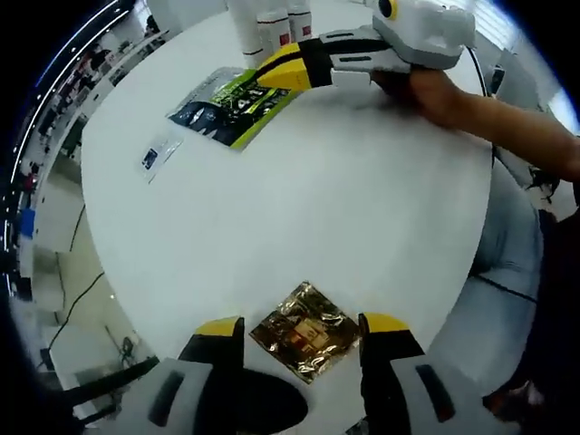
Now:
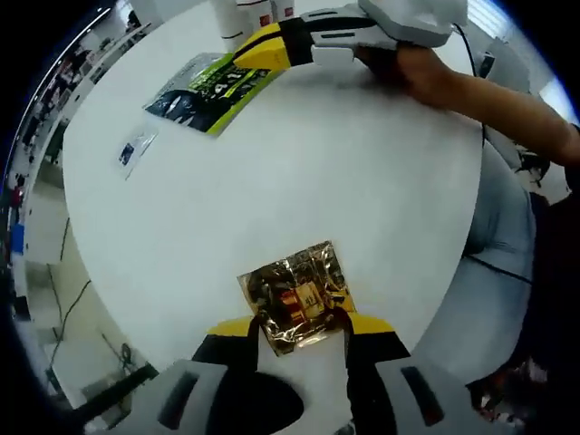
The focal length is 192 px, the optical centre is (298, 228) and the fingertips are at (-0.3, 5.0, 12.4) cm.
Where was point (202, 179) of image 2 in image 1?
[225, 191]
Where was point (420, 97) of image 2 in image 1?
[432, 118]
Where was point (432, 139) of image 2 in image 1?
[443, 159]
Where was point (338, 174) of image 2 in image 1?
[353, 193]
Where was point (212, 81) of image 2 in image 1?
[235, 95]
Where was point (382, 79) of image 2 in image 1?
[397, 100]
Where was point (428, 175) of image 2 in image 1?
[438, 195]
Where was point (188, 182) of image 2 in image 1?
[211, 193]
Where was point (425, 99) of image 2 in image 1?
[438, 120]
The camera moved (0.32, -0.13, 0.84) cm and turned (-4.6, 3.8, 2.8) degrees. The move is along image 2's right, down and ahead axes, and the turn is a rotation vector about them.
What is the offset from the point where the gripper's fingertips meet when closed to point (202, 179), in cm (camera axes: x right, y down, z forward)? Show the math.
In image 1: (225, 191)
Lens distortion: too large to triangulate
Depth by eye ≈ 13.4 cm
Right of the camera ≈ -7.5 cm
Down from the camera ≈ -3.9 cm
From the fingertips = (right, down, depth) − fingertips = (-7.5, -3.9, 13.4) − (-0.3, 5.0, 12.4) = (-7.2, -8.9, 1.0) cm
Is that point where the fingertips would close? no
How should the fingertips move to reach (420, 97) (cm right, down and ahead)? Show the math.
In image 1: (432, 118)
Lens distortion: too large to triangulate
Depth by eye ≈ 13.8 cm
Right of the camera ≈ 13.1 cm
Down from the camera ≈ -14.2 cm
From the fingertips = (right, down, depth) − fingertips = (13.1, -14.2, 13.8) − (-0.3, 5.0, 12.4) = (13.4, -19.2, 1.4) cm
Is that point where the fingertips would close? no
